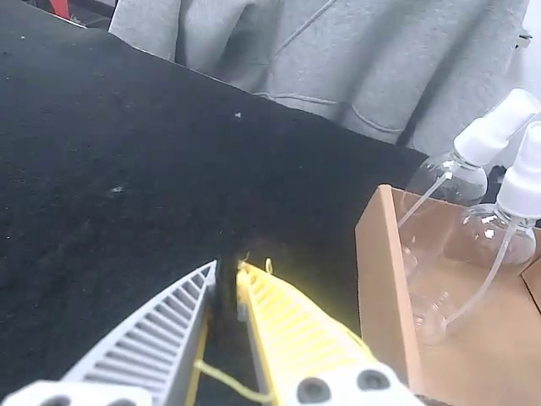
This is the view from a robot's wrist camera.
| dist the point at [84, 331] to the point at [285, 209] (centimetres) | 16.7 |
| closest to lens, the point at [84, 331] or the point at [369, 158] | point at [84, 331] |
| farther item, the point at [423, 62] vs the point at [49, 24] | point at [423, 62] |
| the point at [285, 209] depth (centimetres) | 31.2 |
